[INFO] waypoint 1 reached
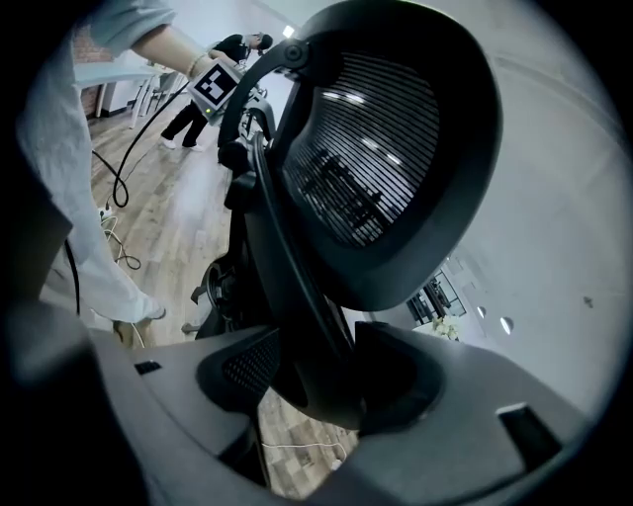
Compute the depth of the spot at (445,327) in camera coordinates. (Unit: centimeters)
From the viewpoint of this photo, the spot at (445,327) is 62.2cm away.

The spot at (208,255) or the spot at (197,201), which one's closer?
Comparing how far the spot at (197,201) and the spot at (208,255) are from the camera, the nearer is the spot at (208,255).

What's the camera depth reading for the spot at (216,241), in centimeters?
Along the camera's viewing axis, the spot at (216,241) is 111.3cm out.

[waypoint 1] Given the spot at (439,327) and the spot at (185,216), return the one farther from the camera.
Of the spot at (439,327) and the spot at (185,216), the one with the larger depth is the spot at (185,216).

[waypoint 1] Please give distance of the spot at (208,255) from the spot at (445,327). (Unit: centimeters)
In the real scene, the spot at (208,255) and the spot at (445,327) are separated by 165.3cm, point to point.

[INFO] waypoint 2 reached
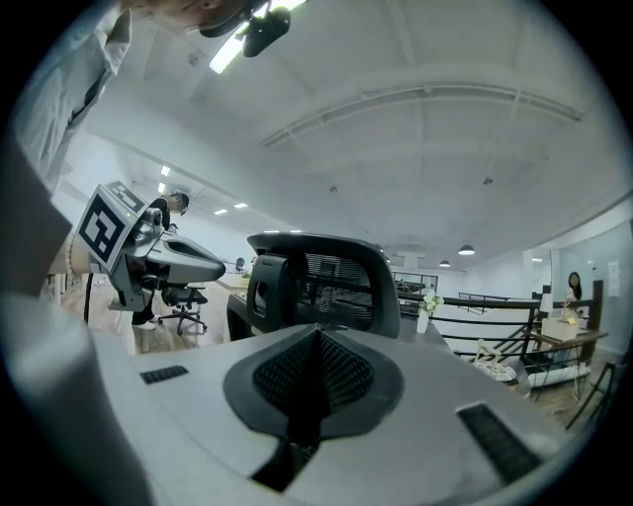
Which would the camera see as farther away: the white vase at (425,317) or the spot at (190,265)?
In terms of distance to the camera, between the white vase at (425,317) and the spot at (190,265) the larger belongs to the white vase at (425,317).

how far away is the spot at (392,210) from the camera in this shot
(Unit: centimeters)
In this image, the depth of the spot at (392,210) is roughly 421.3cm.

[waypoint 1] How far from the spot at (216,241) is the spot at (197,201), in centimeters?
As the crow flies, the spot at (197,201) to the spot at (216,241) is 52.9cm.

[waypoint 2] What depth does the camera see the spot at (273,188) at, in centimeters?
The camera sees the spot at (273,188) at a depth of 309.9cm.

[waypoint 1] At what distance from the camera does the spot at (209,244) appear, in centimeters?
The photo places the spot at (209,244) at a depth of 105.6cm.

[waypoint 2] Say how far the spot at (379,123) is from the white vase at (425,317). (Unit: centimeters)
The real-world distance between the spot at (379,123) and the white vase at (425,317) is approximately 272.8cm.

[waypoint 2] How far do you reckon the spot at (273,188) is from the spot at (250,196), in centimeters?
Measured point to point, the spot at (273,188) and the spot at (250,196) are 55.2cm apart.

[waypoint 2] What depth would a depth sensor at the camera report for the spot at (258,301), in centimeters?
Measured from the camera, the spot at (258,301) is 21.3cm away.

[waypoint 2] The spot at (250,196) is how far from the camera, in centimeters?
The spot at (250,196) appears at a camera distance of 281.6cm.

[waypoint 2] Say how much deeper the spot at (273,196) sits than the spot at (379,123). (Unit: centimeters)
The offset in depth of the spot at (273,196) relative to the spot at (379,123) is 130.4cm.

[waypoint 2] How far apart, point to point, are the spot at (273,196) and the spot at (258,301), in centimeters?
In the real scene, the spot at (273,196) and the spot at (258,301) are separated by 334.4cm, point to point.

